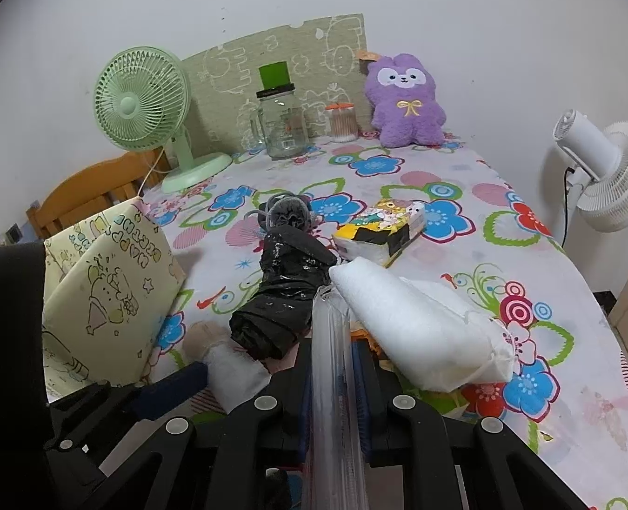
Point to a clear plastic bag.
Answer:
(335, 403)

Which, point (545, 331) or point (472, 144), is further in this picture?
point (472, 144)

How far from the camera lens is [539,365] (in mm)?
124

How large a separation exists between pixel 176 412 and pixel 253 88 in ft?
2.12

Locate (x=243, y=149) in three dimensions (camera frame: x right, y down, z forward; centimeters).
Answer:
(-17.9, -26.5, 66.8)

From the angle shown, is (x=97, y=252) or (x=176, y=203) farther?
(x=176, y=203)

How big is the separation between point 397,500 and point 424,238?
0.688 feet

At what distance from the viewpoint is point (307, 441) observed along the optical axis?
0.07 metres

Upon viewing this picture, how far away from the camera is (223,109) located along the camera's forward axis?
1.999 feet

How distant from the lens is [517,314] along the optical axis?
0.16 meters

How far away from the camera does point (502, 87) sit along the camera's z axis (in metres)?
0.47

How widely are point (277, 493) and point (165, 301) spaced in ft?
0.67

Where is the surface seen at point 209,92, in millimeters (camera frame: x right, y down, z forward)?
(-258, -396, 583)

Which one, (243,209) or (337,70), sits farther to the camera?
(337,70)

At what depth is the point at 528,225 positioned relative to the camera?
0.757 ft

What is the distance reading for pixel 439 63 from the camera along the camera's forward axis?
1.557ft

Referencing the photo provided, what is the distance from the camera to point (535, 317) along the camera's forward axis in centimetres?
15.1

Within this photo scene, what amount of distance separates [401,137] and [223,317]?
415mm
